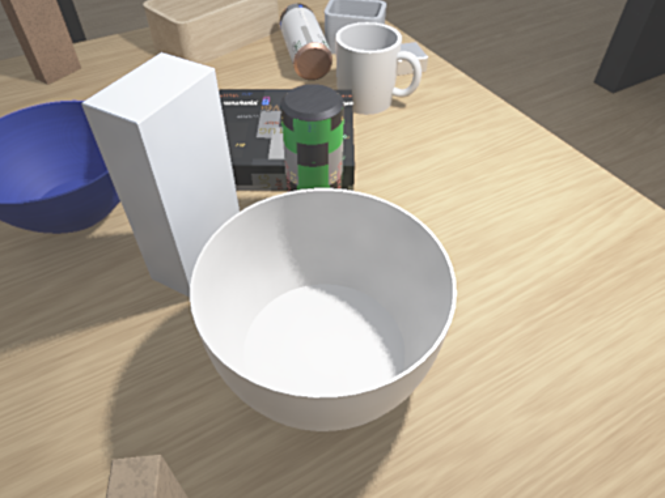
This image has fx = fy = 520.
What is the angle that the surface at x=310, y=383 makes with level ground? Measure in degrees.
0

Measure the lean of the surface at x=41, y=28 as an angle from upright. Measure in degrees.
0

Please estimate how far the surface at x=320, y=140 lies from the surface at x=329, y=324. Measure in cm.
15.4

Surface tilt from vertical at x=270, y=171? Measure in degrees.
2

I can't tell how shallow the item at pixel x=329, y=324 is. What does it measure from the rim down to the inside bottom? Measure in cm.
9.2

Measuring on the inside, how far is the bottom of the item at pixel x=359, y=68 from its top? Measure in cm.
8.2

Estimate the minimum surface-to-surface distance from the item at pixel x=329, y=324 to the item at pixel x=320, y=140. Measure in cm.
4.3

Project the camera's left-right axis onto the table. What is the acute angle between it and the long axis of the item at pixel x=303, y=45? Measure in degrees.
78

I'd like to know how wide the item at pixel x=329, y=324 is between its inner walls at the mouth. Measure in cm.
17.5

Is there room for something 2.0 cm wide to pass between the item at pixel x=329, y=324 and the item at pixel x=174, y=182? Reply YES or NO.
YES

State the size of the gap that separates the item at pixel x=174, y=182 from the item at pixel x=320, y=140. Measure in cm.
5.2

